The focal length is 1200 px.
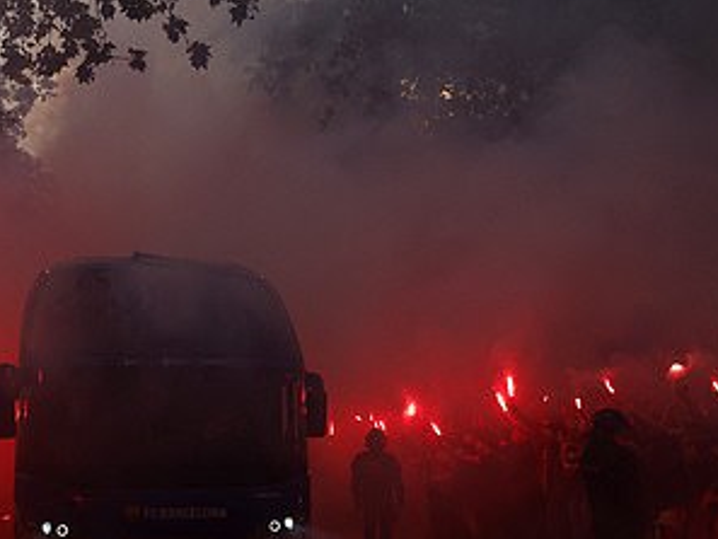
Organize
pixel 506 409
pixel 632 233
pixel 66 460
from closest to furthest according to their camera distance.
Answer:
pixel 66 460, pixel 506 409, pixel 632 233

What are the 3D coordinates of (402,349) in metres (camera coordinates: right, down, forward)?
(0.76, 1.44, 21.95)

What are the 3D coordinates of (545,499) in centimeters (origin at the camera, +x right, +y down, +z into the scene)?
(203, 254, 1365)

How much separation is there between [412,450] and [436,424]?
12.4 ft

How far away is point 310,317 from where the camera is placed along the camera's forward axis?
22453 millimetres

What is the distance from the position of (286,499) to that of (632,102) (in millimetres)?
12020

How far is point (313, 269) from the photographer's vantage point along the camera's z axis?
71.8 ft

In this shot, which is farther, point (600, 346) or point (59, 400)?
point (600, 346)

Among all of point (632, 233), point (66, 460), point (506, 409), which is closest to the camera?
point (66, 460)

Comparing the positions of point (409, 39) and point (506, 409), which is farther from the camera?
point (409, 39)

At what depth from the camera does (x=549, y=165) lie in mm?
19531

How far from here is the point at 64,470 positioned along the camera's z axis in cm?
890

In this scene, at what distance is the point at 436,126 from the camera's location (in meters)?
21.8

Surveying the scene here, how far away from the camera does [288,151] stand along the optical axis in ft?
76.4

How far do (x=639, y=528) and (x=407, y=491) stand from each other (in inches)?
468

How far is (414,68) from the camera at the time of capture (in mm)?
21717

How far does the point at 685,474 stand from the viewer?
11.3 metres

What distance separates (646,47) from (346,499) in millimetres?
11091

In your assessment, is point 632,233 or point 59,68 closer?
point 59,68

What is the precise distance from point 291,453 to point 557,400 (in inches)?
238

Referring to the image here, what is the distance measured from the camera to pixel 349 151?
74.4 ft

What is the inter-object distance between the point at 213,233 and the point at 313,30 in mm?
5151

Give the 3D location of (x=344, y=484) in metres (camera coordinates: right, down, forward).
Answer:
(-0.33, 4.63, 25.96)
